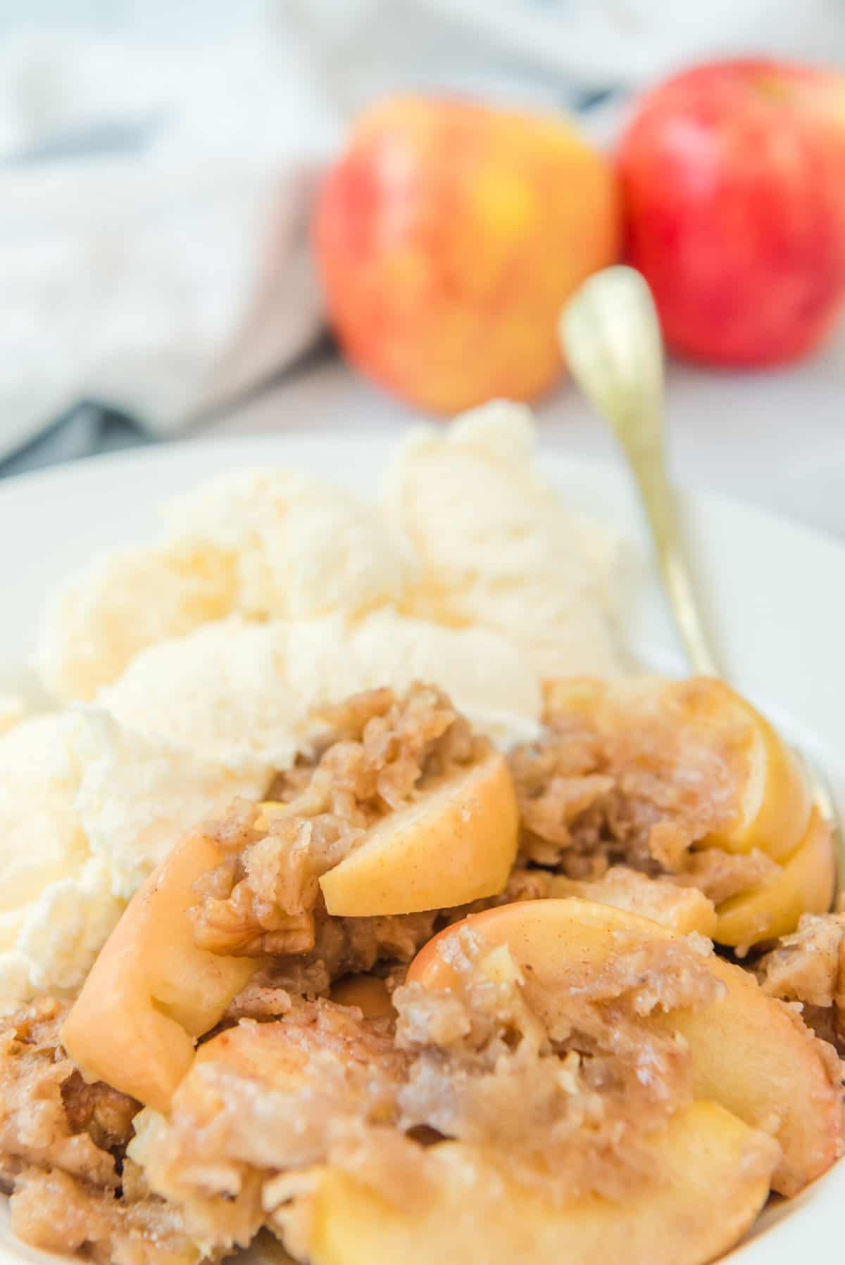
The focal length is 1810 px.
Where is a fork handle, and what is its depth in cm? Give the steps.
Position in the image: (674, 559)
Endpoints: (641, 448), (707, 676)
Apparent size = sqrt((707 - 641)**2 + (676 - 448)**2) = 237 px
True size ~ 4.3 cm
Depth = focal length * true size / apparent size = 1810 * 4.3 / 237 = 32.8 cm
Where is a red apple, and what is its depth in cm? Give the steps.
Position in the image: (461, 245)
Endpoints: (401, 395), (517, 114)
Apparent size = sqrt((517 - 401)**2 + (395 - 114)**2) = 304 px
True size ~ 6.8 cm
Depth = focal length * true size / apparent size = 1810 * 6.8 / 304 = 40.5 cm
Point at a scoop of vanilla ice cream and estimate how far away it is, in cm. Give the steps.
Position in the image: (310, 672)
Endpoints: (98, 698), (531, 668)
Apparent size = sqrt((531 - 98)**2 + (698 - 668)**2) = 434 px
True size ~ 6.8 cm
Depth = focal length * true size / apparent size = 1810 * 6.8 / 434 = 28.4 cm
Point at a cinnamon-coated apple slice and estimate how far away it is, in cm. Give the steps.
Position in the image: (153, 986)
Endpoints: (120, 1087), (201, 834)
Apparent size = sqrt((201 - 120)**2 + (1087 - 834)**2) = 266 px
True size ~ 3.3 cm
Depth = focal length * true size / apparent size = 1810 * 3.3 / 266 = 22.5 cm
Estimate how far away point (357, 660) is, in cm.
28.7
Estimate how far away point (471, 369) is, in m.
0.411
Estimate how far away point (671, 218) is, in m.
0.420
